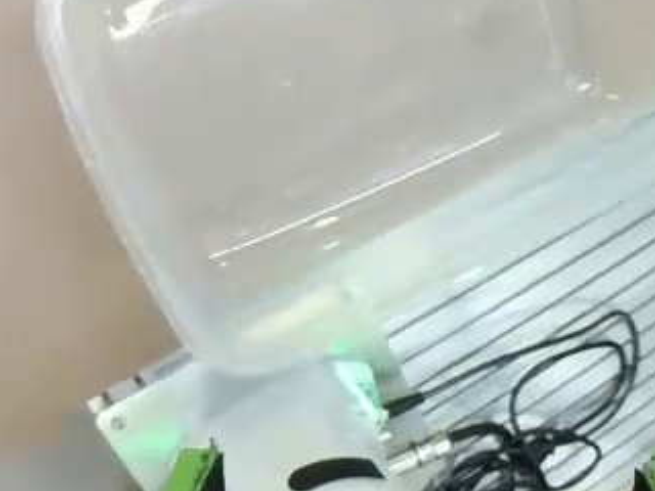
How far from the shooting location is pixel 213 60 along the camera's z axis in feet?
1.290

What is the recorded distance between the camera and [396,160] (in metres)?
0.440

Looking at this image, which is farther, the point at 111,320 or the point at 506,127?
the point at 506,127

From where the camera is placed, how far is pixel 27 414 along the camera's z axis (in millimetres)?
408

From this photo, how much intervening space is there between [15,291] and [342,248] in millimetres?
192

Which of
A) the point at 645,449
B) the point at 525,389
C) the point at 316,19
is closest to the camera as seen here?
the point at 316,19

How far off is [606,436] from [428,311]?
0.276 metres

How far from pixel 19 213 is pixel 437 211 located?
245 millimetres

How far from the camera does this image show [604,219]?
26.61 inches

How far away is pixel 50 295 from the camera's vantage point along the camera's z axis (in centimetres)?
39.7

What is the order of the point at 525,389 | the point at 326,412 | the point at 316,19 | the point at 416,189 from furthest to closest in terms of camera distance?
the point at 525,389, the point at 326,412, the point at 416,189, the point at 316,19

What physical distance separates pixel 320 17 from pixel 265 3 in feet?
0.107

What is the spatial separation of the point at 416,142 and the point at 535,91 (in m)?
0.089

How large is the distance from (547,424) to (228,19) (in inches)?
20.35

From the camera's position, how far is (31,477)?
52.46 inches

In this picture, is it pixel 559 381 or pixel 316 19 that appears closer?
pixel 316 19

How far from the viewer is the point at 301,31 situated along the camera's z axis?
404 mm

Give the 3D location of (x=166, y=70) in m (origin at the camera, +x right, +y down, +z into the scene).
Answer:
(-0.087, -0.094, 0.387)

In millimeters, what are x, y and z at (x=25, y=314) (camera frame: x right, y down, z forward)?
(-171, 36, 395)

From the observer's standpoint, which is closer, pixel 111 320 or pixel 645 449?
pixel 111 320

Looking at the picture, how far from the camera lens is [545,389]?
27.42 inches

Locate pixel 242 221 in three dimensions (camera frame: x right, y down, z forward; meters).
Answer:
(-0.048, -0.014, 0.420)

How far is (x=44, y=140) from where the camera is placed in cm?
37.6
